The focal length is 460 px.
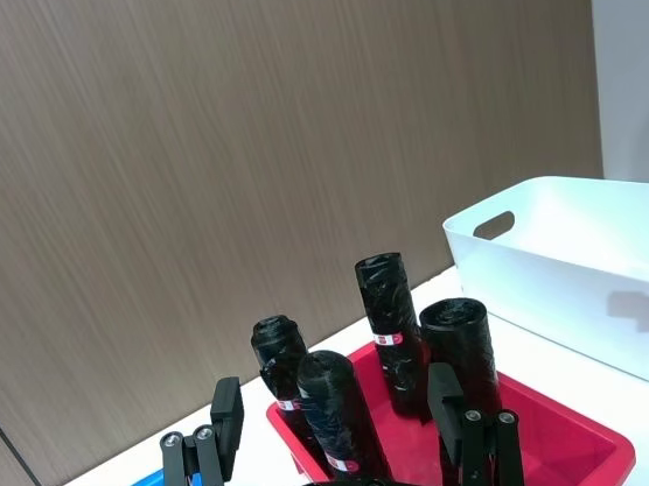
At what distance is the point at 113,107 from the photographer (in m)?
0.477

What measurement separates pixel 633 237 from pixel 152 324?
1.962 ft

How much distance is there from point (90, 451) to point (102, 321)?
0.161 meters

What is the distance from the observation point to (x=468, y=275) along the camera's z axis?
595mm

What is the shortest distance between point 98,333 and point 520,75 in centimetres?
70.9

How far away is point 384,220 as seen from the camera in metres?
0.664

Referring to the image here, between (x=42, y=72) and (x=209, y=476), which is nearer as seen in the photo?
(x=209, y=476)

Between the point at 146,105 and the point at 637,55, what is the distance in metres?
0.758

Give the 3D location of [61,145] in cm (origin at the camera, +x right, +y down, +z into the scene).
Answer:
(-27.0, -10.1, 46.3)

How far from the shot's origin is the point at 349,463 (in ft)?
1.055

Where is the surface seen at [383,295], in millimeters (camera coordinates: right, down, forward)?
(54, 48, 427)

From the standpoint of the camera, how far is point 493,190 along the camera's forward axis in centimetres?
75.0

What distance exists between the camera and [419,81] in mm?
643

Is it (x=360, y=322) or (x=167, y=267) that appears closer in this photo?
(x=167, y=267)

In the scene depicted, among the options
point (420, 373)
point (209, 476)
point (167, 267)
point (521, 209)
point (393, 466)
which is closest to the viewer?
point (209, 476)

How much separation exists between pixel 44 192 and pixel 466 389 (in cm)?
44.0

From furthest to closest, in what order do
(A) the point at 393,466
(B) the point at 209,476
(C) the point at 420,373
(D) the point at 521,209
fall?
1. (D) the point at 521,209
2. (C) the point at 420,373
3. (A) the point at 393,466
4. (B) the point at 209,476

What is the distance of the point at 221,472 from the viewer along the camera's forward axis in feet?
0.509

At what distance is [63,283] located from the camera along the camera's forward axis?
1.603 feet

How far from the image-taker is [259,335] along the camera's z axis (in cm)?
38.8

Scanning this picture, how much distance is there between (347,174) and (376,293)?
24.0cm

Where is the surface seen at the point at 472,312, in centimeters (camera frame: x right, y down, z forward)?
(10.2, 4.9, 32.2)
